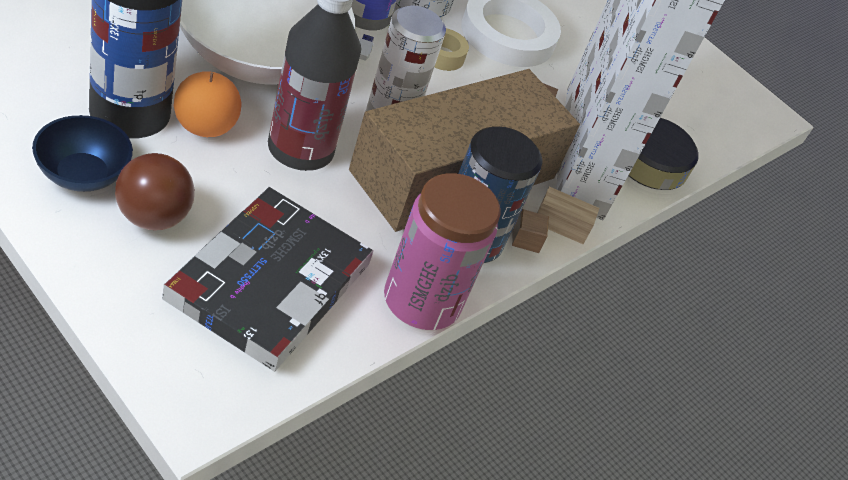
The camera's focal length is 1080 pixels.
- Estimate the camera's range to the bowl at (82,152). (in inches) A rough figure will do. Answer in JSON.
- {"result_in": 39}
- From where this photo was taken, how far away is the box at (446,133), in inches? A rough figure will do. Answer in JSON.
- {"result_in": 40}
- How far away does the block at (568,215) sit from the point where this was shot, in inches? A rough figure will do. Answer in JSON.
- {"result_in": 41}
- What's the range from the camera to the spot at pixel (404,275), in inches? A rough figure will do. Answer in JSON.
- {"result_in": 36}
